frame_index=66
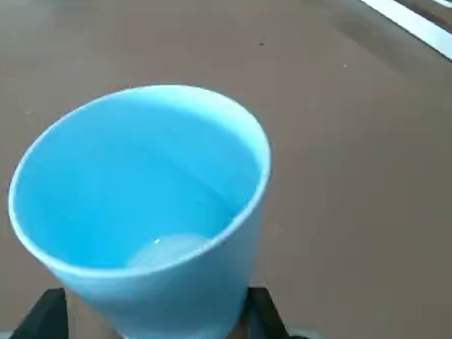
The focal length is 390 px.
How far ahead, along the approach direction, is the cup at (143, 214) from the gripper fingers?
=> 0.5 inches
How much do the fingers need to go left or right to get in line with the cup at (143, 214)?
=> left by 0.3 inches
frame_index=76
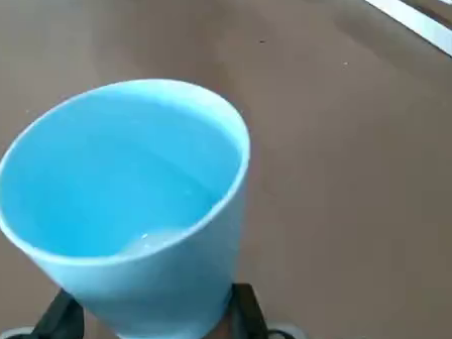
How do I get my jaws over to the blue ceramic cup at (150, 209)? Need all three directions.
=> left by 0.1 inches, up by 1.4 inches, forward by 0.1 inches
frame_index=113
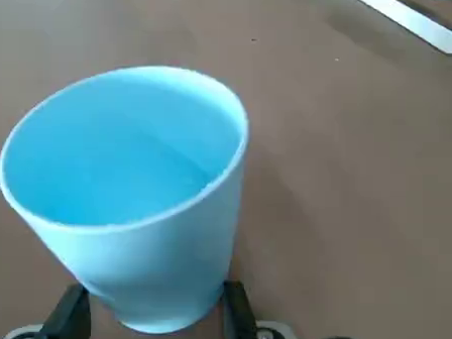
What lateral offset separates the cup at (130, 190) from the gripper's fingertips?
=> left by 0.4 inches
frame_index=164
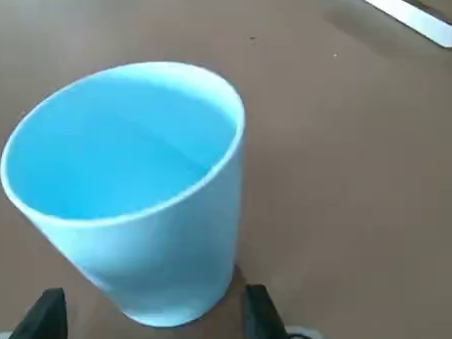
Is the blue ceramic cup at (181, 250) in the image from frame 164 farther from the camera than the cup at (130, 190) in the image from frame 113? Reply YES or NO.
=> NO
